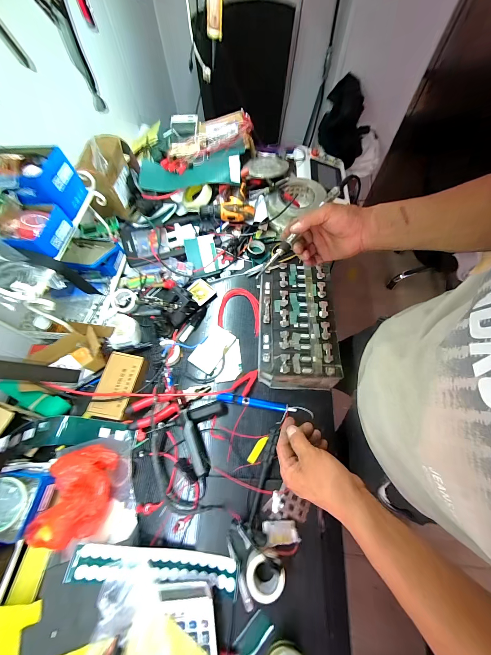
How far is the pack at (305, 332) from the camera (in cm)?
62.4
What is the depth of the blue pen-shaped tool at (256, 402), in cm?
58.6
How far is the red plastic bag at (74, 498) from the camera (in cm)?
46.7
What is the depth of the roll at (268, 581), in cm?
42.3
